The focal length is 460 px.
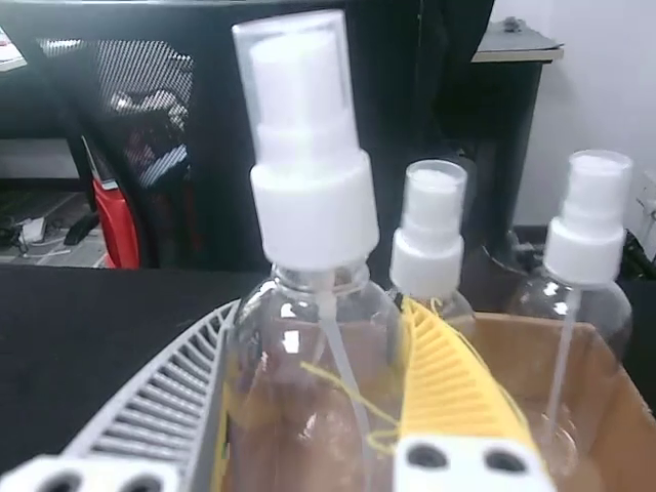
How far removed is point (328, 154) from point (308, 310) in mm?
33

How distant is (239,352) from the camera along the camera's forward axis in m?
0.107

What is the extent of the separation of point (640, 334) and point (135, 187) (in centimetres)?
61.2

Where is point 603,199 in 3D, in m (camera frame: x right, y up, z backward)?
(0.088, 0.012, -0.143)

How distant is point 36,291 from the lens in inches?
13.94

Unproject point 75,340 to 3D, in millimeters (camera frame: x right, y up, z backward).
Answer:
(-155, -65, -303)

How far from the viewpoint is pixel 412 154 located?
1.509 ft

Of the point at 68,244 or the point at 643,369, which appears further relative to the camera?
the point at 68,244

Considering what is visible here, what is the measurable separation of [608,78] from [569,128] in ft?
0.625

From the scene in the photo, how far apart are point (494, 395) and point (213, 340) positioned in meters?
0.062

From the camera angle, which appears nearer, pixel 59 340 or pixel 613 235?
pixel 613 235

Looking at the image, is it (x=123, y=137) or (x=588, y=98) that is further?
(x=588, y=98)

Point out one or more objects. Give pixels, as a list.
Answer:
- bottle (297, 410)

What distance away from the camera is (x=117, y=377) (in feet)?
0.896

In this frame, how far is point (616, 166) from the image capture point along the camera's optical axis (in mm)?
141

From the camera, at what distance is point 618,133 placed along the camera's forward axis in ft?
4.990

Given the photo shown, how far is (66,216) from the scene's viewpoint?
1657 mm

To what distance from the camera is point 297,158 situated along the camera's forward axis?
8.7 cm
